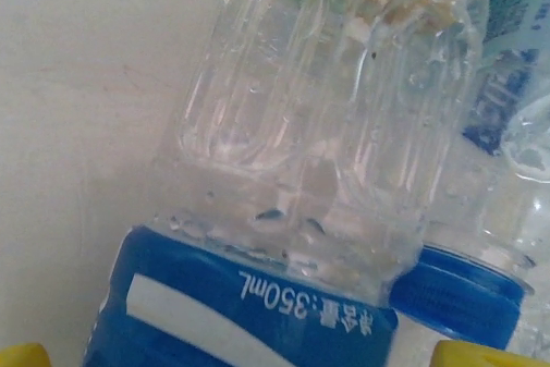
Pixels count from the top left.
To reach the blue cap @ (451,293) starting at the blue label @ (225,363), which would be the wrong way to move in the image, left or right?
Left.
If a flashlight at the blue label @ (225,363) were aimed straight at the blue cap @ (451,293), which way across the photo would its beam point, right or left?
Right.
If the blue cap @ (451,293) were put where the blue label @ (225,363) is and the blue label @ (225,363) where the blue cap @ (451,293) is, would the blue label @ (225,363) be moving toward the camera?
No.
